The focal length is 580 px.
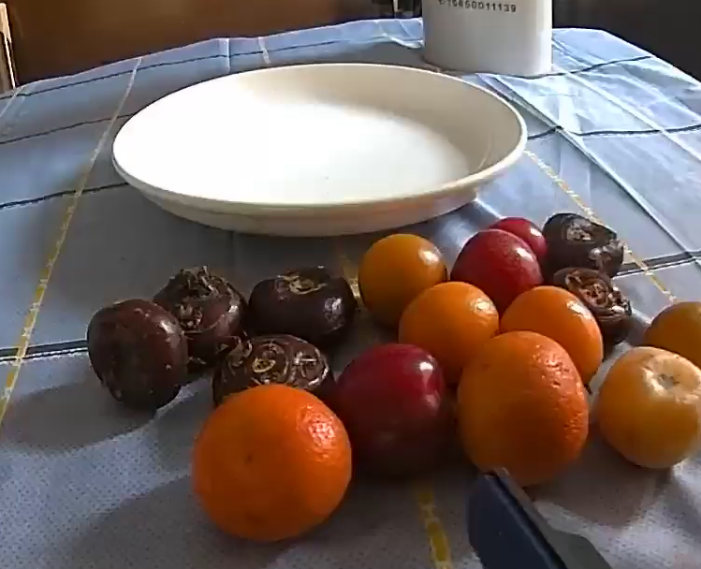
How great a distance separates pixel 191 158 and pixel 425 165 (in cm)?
15.1

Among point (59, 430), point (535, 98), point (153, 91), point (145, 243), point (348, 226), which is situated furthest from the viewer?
point (153, 91)

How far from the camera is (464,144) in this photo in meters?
0.372

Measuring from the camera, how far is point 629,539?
15.3cm

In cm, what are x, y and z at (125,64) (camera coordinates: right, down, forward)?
(-27.5, -28.7, 65.8)

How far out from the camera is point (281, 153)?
1.224 feet

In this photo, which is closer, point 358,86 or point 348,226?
point 348,226

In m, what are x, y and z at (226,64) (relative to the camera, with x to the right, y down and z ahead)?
(-0.133, -0.254, 0.614)

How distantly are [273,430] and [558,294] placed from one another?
0.382 ft

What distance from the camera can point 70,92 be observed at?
585 mm

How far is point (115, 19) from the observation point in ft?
3.620

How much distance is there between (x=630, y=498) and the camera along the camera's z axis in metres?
0.165

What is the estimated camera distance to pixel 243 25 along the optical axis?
118.8 cm

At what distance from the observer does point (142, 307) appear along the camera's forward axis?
194mm

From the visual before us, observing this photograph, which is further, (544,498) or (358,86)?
(358,86)

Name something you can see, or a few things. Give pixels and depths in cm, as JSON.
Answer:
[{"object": "empty white plate", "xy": [319, 150], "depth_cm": 37.5}]

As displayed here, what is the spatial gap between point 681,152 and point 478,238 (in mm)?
284

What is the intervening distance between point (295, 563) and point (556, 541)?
9.2cm
